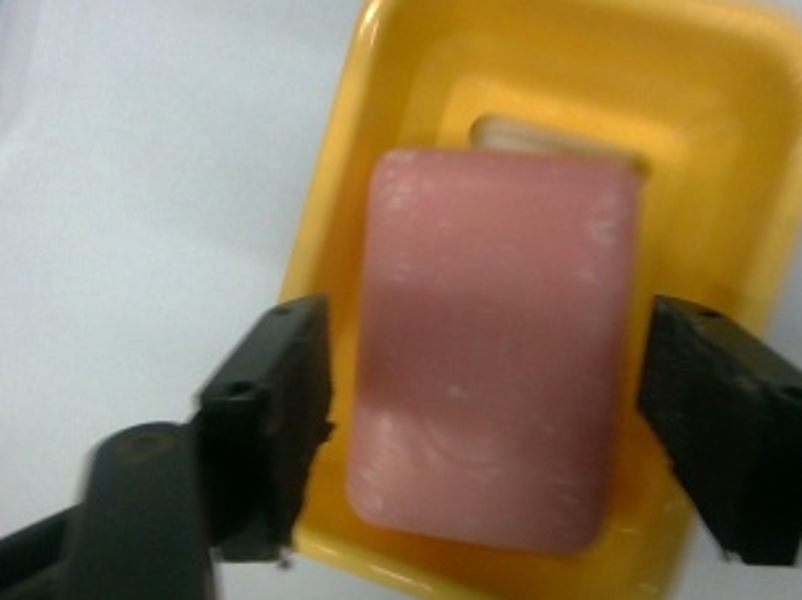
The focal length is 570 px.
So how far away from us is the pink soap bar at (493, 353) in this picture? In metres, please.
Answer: Roughly 0.090 metres.
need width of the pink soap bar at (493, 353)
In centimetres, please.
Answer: About 4.1 centimetres, judging by the image.
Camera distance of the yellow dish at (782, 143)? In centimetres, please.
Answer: Somewhere near 10.6 centimetres.
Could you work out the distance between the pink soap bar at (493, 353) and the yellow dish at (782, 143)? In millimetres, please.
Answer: Looks like 70 millimetres.
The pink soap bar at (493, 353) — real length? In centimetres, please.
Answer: About 6.3 centimetres, I think.
